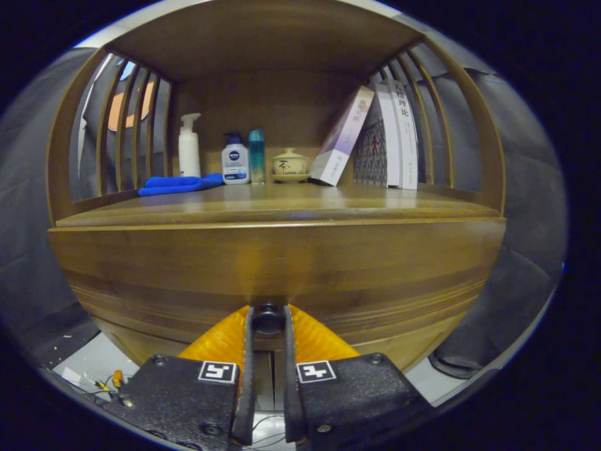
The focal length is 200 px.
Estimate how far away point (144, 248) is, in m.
0.12
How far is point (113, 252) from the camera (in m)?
0.13
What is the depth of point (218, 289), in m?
0.13
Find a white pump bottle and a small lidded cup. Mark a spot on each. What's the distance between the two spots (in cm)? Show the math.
White pump bottle: pixel (189, 147), depth ≈ 36.6 cm
Small lidded cup: pixel (290, 164), depth ≈ 37.6 cm
Difference in the image plane ≈ 21.6 cm
Depth difference = 37.6 - 36.6 = 1.0 cm
Total distance = √(difference in the image plane² + depth difference²) = √(21.6² + 1.0²) = 21.6 cm
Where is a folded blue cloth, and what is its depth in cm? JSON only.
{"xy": [178, 184], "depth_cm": 32.5}
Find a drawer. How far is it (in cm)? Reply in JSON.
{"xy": [266, 269], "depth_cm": 12.4}
